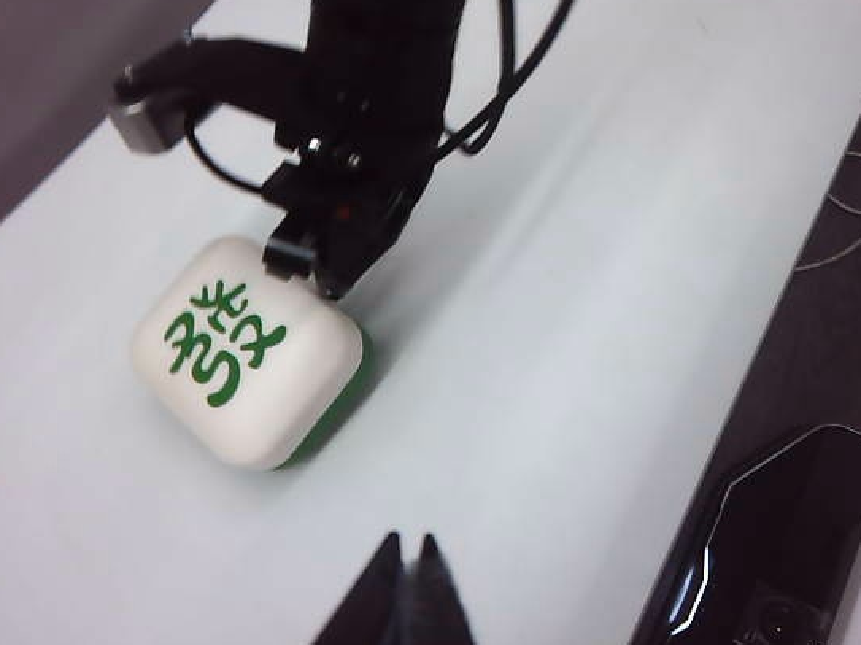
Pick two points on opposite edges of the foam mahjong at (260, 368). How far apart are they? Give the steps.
Actual span ≈ 10.2 cm
Edges: (167, 291), (321, 418)
Span in the image = √((321 - 167)² + (418 - 291)²) = 200 px
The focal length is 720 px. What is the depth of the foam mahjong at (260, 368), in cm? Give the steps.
Depth = focal length · actual span / span in the image = 720 · 10.2 / 200 = 36.7 cm
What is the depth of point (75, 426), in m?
0.392
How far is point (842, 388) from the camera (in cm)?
104.3
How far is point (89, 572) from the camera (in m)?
0.356
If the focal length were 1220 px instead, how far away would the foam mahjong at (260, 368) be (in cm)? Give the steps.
Depth = focal length · actual span / span in the image = 1220 · 10.2 / 200 = 62.2 cm
